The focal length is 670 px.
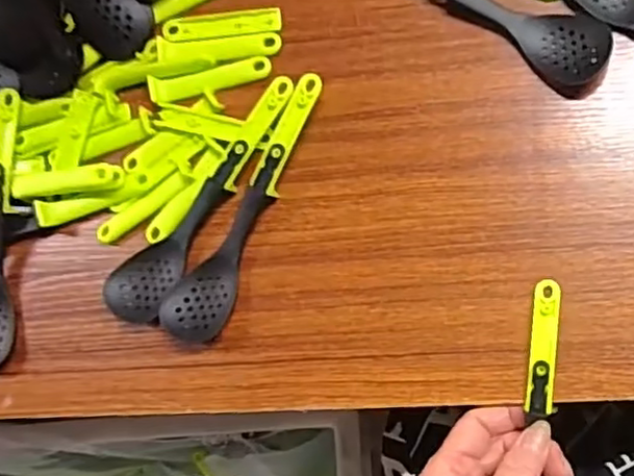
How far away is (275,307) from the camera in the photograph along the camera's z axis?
42.7cm

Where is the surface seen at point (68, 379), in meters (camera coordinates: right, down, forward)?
(-0.153, 0.092, 0.470)

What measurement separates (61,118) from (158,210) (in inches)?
3.42

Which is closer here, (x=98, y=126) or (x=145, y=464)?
(x=98, y=126)

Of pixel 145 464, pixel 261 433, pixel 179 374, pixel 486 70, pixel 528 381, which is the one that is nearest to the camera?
pixel 528 381

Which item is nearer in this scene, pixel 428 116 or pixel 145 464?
pixel 428 116

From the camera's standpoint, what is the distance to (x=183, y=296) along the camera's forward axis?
0.444 metres

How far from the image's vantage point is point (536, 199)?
38.2 centimetres

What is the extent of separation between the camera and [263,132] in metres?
0.438

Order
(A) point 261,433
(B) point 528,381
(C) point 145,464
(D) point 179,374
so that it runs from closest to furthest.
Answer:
(B) point 528,381 < (D) point 179,374 < (A) point 261,433 < (C) point 145,464

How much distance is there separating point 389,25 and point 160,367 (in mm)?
257

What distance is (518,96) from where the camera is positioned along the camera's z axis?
0.392 metres

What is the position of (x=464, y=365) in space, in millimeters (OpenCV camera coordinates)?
(87, 74, 382)

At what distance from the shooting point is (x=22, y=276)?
50.2cm

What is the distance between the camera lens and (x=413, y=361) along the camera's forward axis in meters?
0.393

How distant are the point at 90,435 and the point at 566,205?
55.1 centimetres

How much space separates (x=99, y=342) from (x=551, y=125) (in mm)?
314

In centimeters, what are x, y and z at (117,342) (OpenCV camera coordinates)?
(-12.1, 6.8, 46.2)

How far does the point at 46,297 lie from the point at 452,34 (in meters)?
0.315

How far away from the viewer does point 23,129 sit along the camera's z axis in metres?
0.494

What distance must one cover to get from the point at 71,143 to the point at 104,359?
0.457 ft

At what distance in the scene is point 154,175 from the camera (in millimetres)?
465

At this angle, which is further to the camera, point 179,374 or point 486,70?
point 179,374
